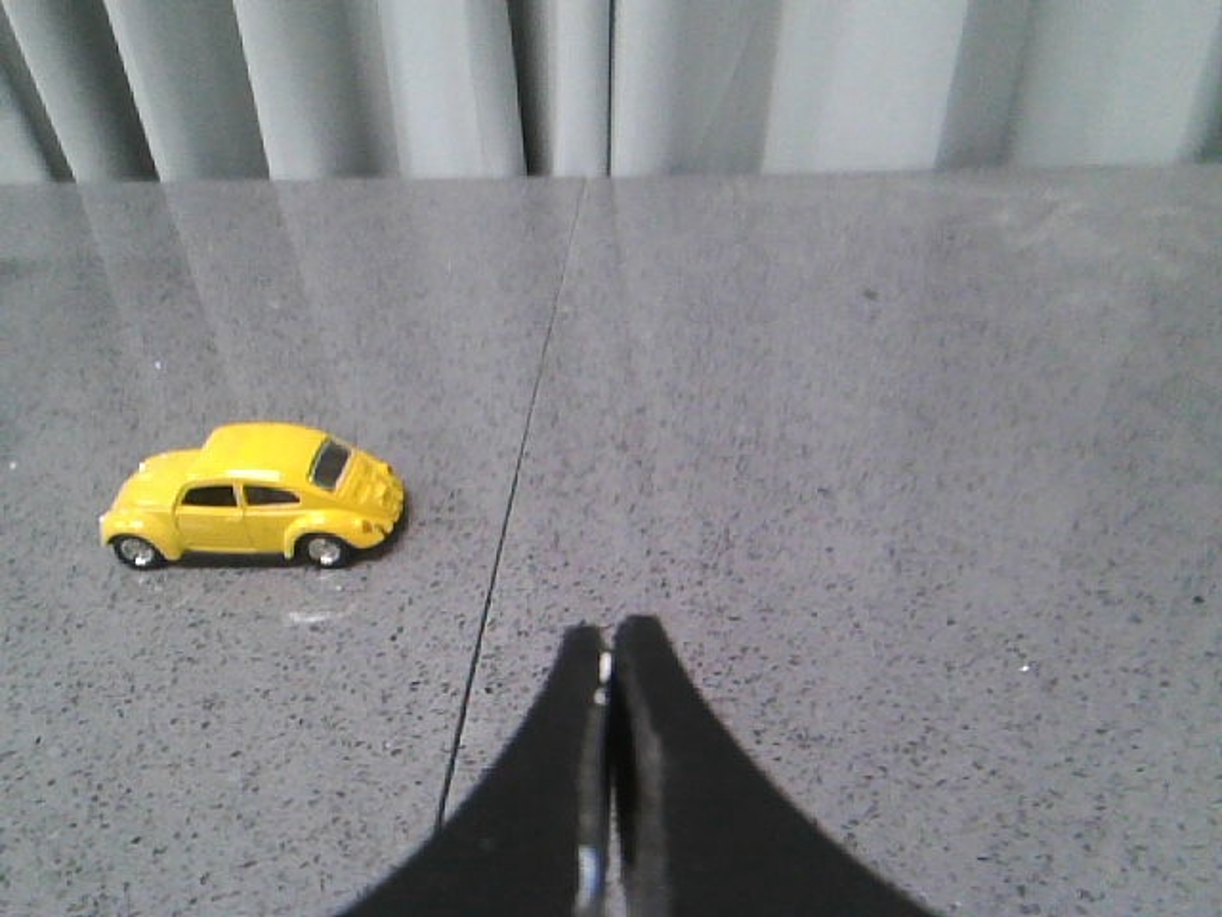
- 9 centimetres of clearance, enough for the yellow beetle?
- Yep.
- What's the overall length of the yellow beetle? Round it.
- ~10 centimetres.
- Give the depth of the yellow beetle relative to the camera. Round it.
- ~33 centimetres.
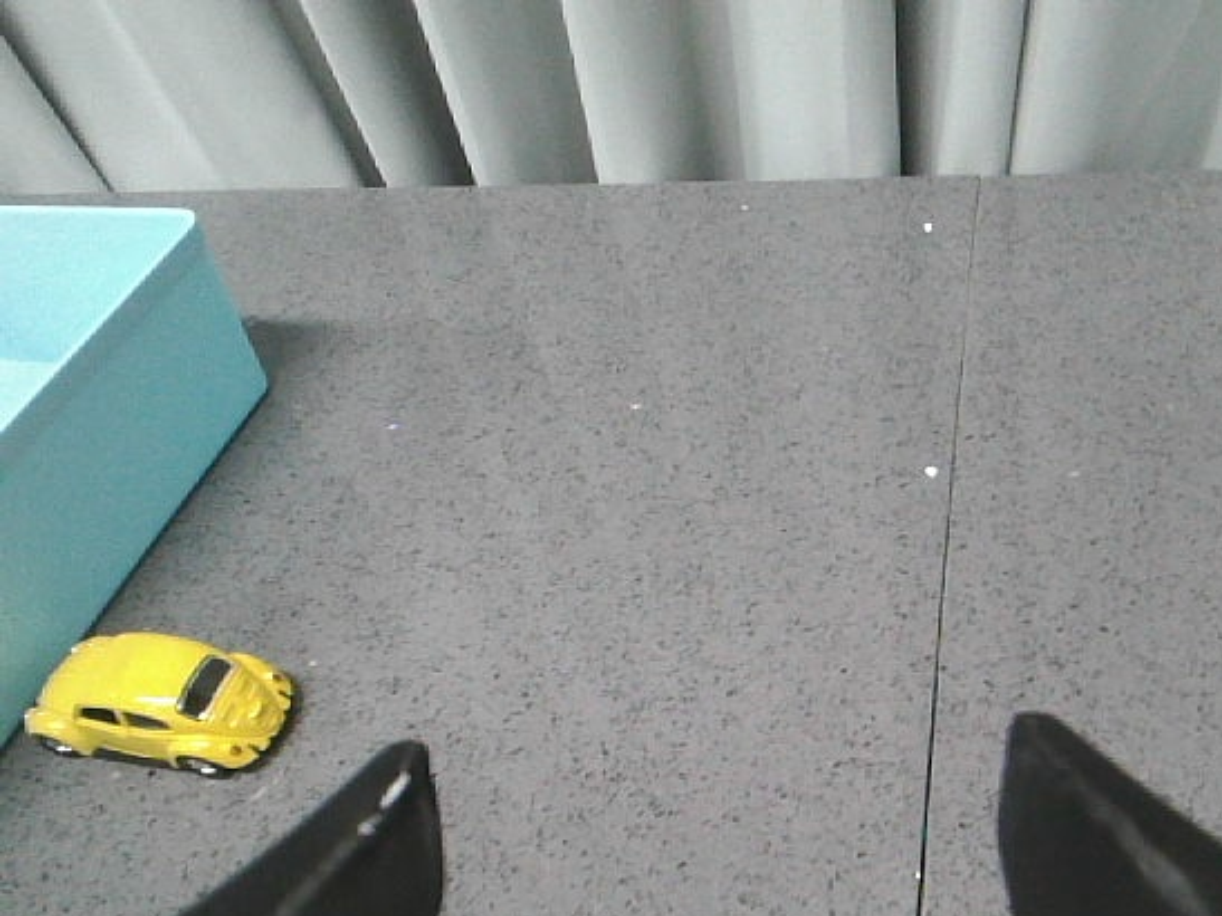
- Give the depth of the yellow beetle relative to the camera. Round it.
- ~41 centimetres.
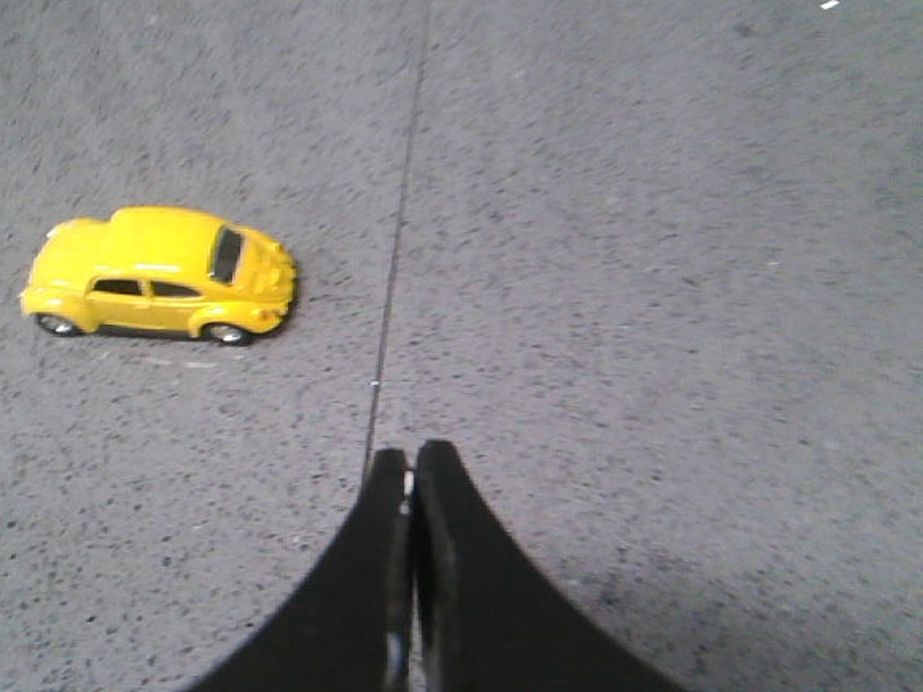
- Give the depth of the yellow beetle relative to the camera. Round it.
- ~29 centimetres.
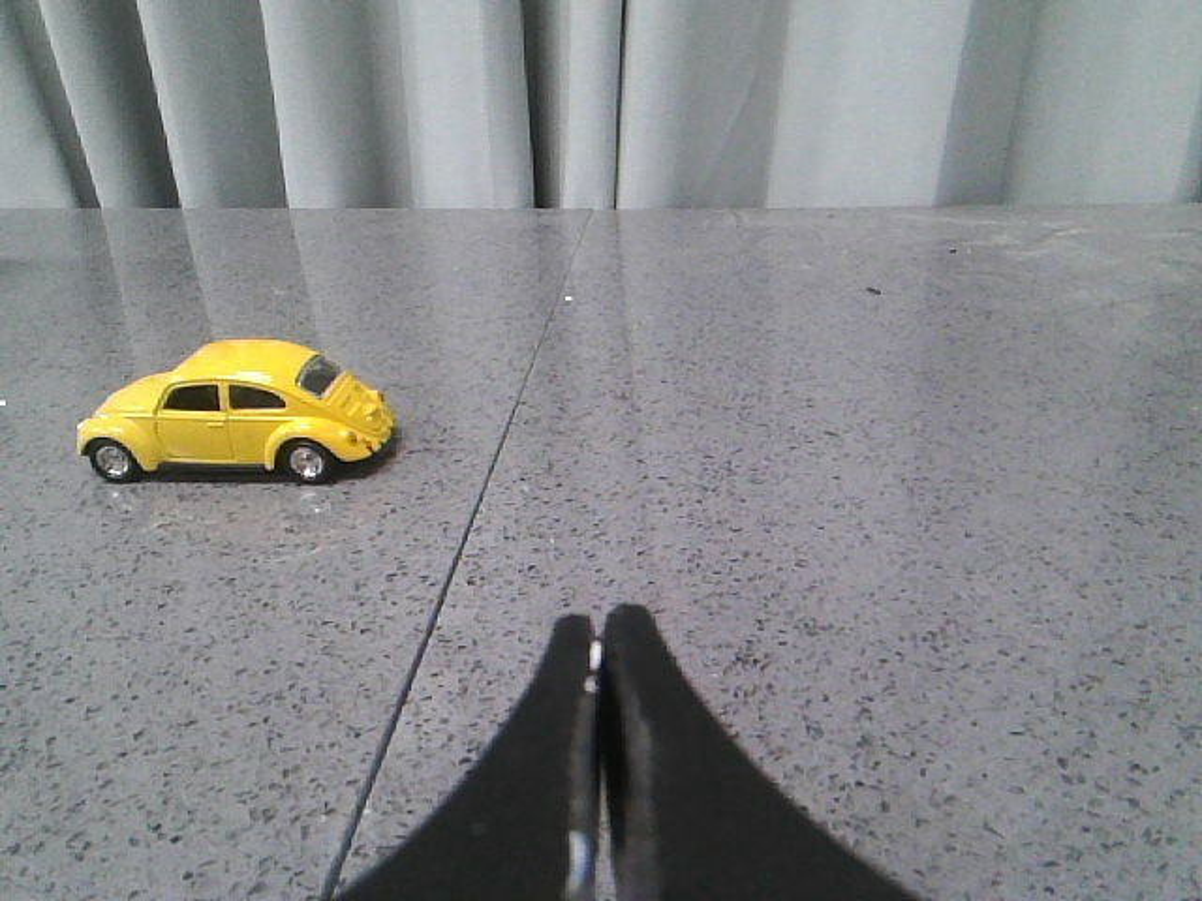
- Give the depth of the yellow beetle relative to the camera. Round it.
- ~31 centimetres.
